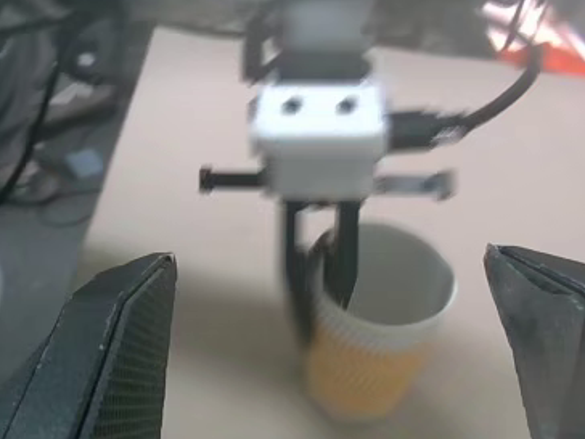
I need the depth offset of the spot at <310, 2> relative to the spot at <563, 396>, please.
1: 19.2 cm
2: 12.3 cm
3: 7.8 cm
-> 1
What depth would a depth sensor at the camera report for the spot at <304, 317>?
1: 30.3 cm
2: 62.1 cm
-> 1
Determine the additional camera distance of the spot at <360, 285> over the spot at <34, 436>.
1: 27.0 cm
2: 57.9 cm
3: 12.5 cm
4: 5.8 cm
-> 1
